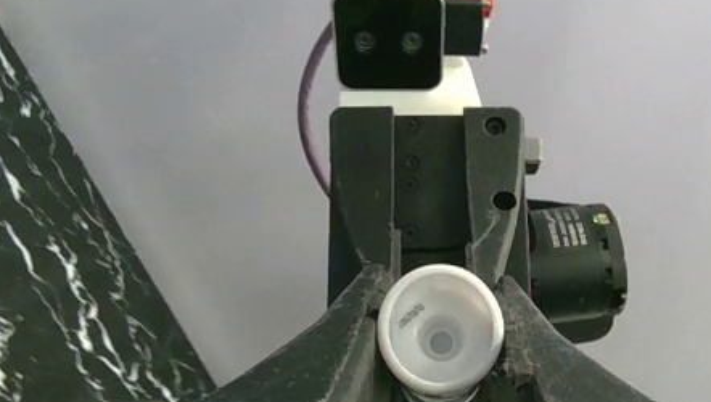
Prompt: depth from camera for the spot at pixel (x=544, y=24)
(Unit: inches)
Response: Around 26.9 inches.

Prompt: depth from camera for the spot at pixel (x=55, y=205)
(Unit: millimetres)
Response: Around 744 millimetres.

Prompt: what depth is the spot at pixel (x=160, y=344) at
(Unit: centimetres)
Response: Around 78.8 centimetres.

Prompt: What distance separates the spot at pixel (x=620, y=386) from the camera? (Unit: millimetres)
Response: Around 83 millimetres.

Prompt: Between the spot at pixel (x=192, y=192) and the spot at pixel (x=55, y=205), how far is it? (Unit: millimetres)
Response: Around 145 millimetres.

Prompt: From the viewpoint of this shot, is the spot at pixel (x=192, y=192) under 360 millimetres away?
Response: No.

